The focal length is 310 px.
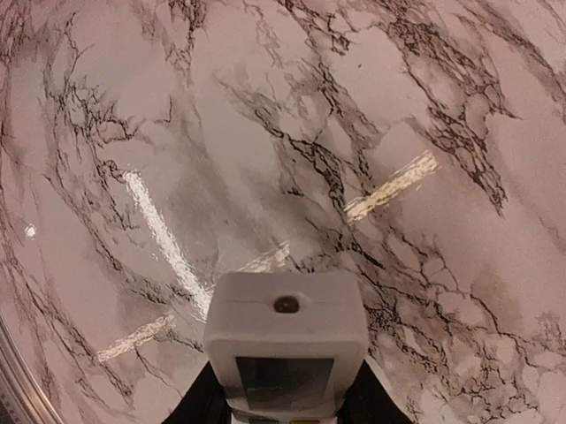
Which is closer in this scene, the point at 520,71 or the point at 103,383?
the point at 520,71

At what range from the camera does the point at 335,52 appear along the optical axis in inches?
5.81

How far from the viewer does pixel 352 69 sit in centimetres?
14.6

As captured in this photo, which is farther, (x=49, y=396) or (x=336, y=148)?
(x=49, y=396)

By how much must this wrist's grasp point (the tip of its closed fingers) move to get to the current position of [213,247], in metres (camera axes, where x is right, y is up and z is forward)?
(-0.036, 0.031, 0.065)

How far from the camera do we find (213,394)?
71 millimetres

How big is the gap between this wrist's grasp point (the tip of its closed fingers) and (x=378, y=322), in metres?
0.073

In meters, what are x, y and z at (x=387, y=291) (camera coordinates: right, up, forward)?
(0.057, -0.041, 0.145)

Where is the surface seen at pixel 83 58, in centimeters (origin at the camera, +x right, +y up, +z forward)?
(-14.3, 11.2, 17.6)

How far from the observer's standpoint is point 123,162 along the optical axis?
16.8 centimetres

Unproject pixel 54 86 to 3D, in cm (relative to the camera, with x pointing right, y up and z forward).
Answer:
(-17.3, 9.7, 18.1)

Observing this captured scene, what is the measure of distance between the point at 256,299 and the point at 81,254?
0.552ft

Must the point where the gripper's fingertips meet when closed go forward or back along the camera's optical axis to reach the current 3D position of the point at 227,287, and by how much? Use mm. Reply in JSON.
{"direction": "back", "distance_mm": 26}

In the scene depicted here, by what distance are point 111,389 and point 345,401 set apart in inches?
7.49

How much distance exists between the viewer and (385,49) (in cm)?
14.3

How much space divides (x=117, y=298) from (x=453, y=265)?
0.649ft

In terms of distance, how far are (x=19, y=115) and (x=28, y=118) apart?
1.8cm

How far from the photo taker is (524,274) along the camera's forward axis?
0.429 feet

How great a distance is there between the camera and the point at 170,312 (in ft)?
0.539

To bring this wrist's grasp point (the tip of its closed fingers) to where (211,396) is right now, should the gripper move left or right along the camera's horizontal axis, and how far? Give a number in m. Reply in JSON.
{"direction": "left", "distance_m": 0.019}

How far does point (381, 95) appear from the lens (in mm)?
144

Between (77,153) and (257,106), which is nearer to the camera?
(257,106)

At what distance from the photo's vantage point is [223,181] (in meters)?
0.158

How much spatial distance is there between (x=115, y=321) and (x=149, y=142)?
116mm

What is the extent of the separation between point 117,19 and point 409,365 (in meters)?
0.295
